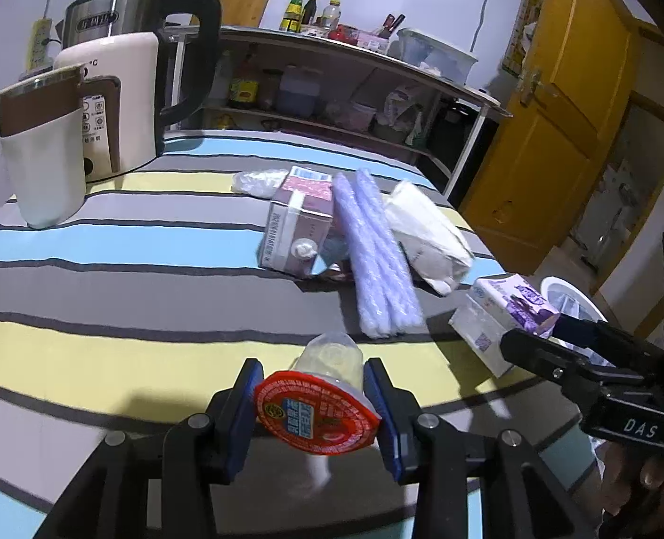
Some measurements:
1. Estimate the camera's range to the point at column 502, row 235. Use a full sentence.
The distance from the camera to the point at column 502, row 235 is 1.240 m.
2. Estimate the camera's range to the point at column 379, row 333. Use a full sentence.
The distance from the camera to the point at column 379, row 333 is 0.159 m.
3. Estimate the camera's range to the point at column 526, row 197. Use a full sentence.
The distance from the camera to the point at column 526, row 197 is 1.098 m.
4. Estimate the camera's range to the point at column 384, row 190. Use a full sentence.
The distance from the camera to the point at column 384, row 190 is 0.354 m.
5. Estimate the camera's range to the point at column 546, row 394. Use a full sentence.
The distance from the camera to the point at column 546, row 394 is 0.175 m.
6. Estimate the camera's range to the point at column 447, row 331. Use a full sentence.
The distance from the camera to the point at column 447, row 331 is 0.198 m.
